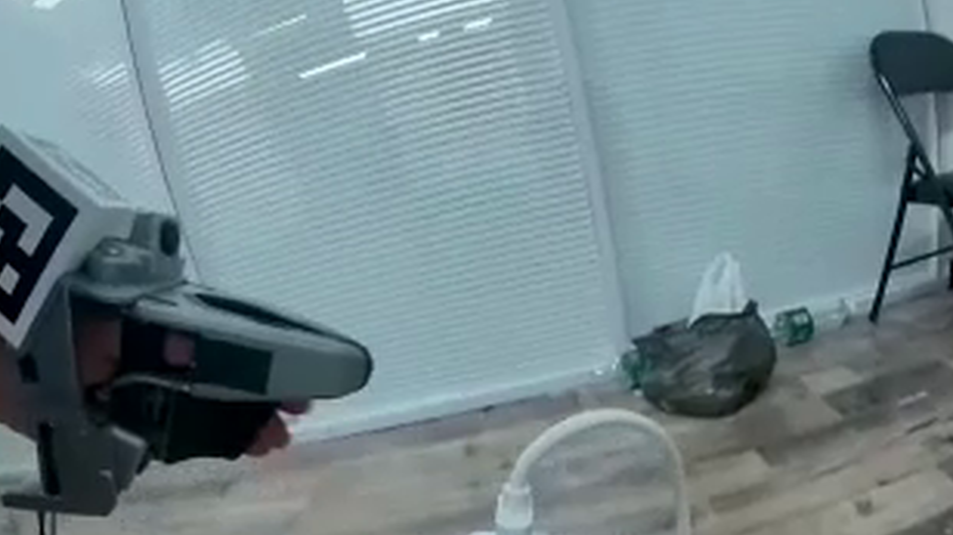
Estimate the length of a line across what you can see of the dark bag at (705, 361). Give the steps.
Real size ≈ 22.3 cm
Edge pixels: (696, 324), (720, 417)
Size in the image = √((720 − 696)² + (417 − 324)²) = 96 px
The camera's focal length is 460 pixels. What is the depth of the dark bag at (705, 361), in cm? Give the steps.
Distance = focal length × real size / size in the image = 460 × 22.3 / 96 = 106.9 cm
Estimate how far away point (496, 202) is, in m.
1.164
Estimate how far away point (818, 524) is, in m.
0.673
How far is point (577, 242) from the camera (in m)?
1.203
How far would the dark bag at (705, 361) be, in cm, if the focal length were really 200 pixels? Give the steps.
Distance = focal length × real size / size in the image = 200 × 22.3 / 96 = 46.5 cm
